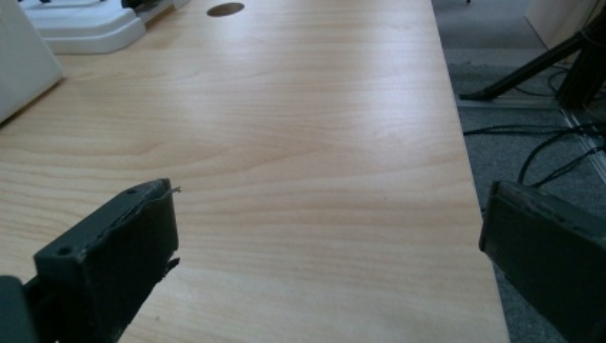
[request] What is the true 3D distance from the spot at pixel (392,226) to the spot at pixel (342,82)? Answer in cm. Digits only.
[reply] 13.7
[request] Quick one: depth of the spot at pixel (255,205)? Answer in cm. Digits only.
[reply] 16.9
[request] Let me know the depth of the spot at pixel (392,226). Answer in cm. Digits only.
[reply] 15.0
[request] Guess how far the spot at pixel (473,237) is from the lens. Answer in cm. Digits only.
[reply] 14.2
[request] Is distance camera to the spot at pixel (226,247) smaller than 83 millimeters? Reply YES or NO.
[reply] NO
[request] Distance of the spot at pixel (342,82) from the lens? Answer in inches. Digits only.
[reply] 9.7
